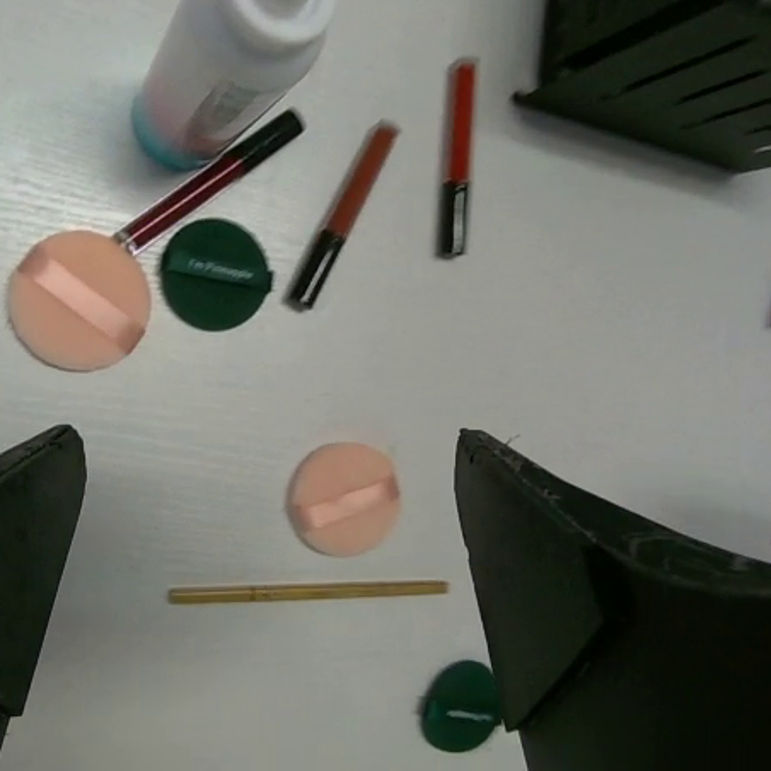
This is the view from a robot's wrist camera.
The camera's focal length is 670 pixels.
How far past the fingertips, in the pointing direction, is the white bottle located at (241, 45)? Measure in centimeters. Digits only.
10.7
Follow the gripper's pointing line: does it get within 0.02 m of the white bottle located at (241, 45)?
No.
